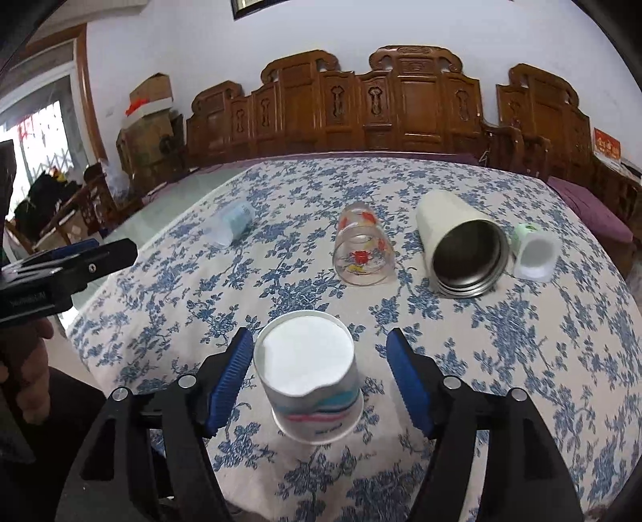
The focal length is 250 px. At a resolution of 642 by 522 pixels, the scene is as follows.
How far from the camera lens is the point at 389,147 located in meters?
1.203

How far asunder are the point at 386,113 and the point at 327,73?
1.434 ft

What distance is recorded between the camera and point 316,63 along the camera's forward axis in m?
1.098

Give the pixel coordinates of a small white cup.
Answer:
[536,251]

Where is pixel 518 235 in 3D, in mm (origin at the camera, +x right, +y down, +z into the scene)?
(255, -45, 238)

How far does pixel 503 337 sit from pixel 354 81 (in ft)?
4.783

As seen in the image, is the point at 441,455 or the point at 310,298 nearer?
the point at 441,455

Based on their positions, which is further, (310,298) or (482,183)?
(482,183)

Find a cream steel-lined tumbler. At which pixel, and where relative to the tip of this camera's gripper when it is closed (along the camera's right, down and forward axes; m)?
[462, 245], offset (0.158, -0.064, 0.113)

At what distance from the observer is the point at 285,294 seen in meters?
0.282

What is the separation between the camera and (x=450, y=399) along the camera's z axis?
0.217 feet

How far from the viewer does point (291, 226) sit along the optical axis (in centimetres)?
40.9

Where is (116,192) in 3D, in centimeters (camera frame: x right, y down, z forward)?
(-152.4, -58.7, 131.0)

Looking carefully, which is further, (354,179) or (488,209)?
(354,179)

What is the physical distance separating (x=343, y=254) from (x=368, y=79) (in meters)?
1.329

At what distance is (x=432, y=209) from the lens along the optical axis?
259 millimetres

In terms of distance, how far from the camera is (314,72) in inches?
44.59

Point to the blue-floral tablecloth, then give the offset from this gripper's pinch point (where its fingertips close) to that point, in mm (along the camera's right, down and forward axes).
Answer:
[522,341], offset (200, 34, 47)

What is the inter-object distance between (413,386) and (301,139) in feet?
5.081

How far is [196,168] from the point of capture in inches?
65.62
